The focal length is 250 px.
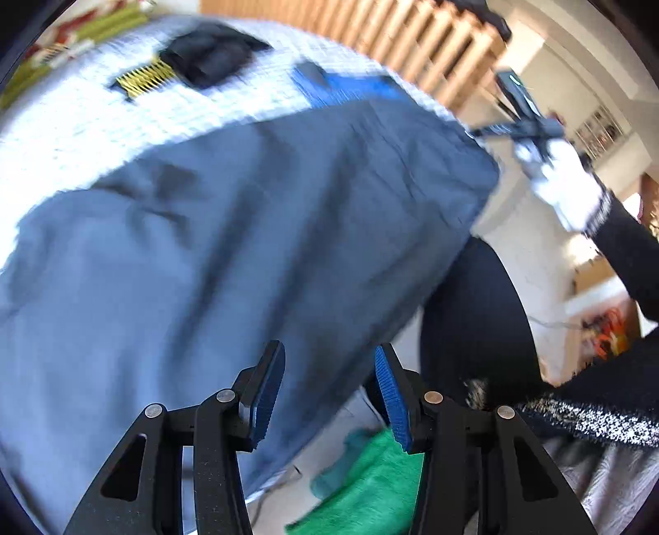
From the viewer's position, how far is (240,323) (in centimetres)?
14.7

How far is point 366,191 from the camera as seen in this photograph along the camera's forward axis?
0.741ft

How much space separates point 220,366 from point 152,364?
45 millimetres

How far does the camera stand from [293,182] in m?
0.20

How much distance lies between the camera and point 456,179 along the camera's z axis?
0.28m

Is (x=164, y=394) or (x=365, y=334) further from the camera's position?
(x=365, y=334)

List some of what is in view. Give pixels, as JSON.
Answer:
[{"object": "striped bed", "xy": [82, 124]}, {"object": "green mat", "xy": [371, 473]}]

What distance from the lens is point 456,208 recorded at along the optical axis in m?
0.25

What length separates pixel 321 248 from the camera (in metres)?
0.18

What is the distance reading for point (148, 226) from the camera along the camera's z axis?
0.500ft

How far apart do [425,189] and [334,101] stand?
0.610ft

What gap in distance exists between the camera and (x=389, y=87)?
37.9 centimetres

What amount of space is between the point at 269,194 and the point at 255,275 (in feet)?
0.24

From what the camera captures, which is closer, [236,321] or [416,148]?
[236,321]

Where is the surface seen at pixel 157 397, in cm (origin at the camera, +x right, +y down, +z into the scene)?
(-10.2, 6.9, 11.5)

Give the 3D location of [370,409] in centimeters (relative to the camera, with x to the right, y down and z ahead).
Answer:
(11.6, 36.0, 64.9)

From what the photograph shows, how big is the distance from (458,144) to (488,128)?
0.296 ft

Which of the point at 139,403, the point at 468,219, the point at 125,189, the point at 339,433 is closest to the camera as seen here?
the point at 139,403
